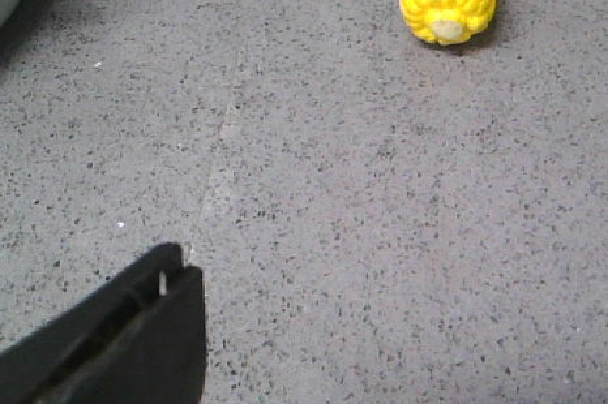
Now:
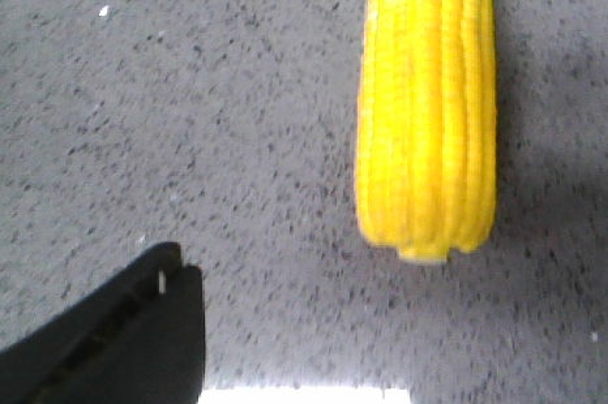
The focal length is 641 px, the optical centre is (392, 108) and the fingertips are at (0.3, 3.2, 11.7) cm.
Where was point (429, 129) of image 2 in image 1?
out of view
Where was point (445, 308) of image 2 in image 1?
[460, 86]
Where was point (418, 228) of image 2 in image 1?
out of view
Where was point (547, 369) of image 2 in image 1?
[535, 118]
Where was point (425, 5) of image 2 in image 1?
out of view
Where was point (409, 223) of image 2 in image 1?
out of view
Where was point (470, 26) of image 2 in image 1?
out of view
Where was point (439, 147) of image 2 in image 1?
out of view
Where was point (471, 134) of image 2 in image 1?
out of view
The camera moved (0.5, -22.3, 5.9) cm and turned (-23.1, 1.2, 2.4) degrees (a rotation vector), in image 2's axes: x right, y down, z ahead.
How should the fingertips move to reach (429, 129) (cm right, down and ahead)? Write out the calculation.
Match in image 1: out of view, so can't triangulate
Depth ≈ 22.0 cm
Right of the camera = (x - centre x) × depth / focal length = (429 - 392) × 22.0 / 641 = 1.3 cm
Down from the camera = (y - centre y) × depth / focal length = (129 - 108) × 22.0 / 641 = 0.7 cm
Offset = (right, down, depth) - fingertips = (1.3, 0.7, 22.0) - (0.3, 3.2, 11.7) = (1.0, -2.5, 10.3) cm
Is that point where the fingertips would close? no
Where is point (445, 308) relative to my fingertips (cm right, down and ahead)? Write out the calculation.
Match in image 1: (460, 86)
Lens distortion: small
Corrected for the turn = (460, 86) rotated by (23.1, -1.2, -2.4) degrees = (446, -194)
Shift in y = -194 - 308 = -502 px
Pixels from centre = -194 - 108 = -302 px
Depth = (focal length × move down - pixels from centre × move ahead) / shift = (641 × (-22.3) - (-302) × 5.9) / (-502) = (-14294.3 - (-1781.8)) / (-502) = -12512.5 / (-502) = 24.9 cm
Right of the camera = (x - centre x) × depth / focal length = (445 - 392) × 24.9 / 641 = 2.1 cm
Down from the camera = (y - centre y) × depth / focal length = (308 - 108) × 24.9 / 641 = 7.8 cm
Offset = (right, down, depth) - fingertips = (2.1, 7.8, 24.9) - (0.3, 3.2, 11.7) = (1.8, 4.6, 13.2) cm
Is that point where the fingertips would close? no
